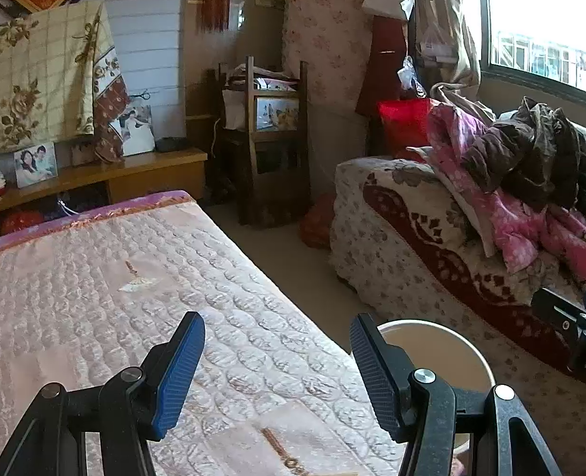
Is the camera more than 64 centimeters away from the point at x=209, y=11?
yes

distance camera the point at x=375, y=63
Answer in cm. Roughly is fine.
approximately 135 centimeters

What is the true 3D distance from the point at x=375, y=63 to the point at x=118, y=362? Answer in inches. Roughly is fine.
approximately 66 inches

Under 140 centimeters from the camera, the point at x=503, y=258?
yes

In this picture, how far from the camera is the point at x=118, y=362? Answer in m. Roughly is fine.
approximately 0.27 meters

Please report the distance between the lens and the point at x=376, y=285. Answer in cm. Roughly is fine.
approximately 97 centimeters

